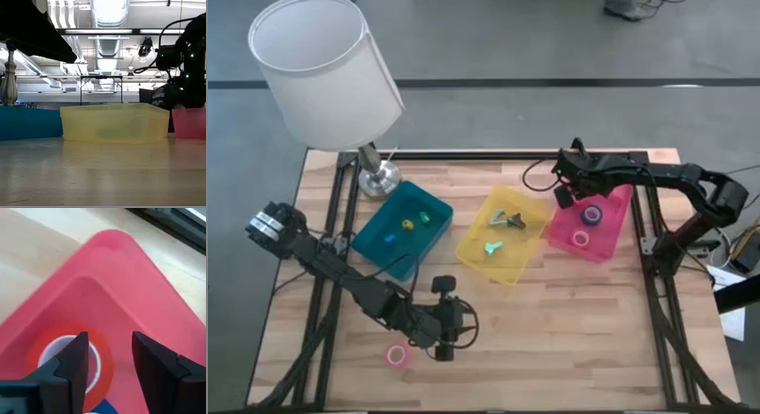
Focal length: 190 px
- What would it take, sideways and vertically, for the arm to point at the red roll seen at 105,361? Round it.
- 0 centimetres to the left; 2 centimetres down
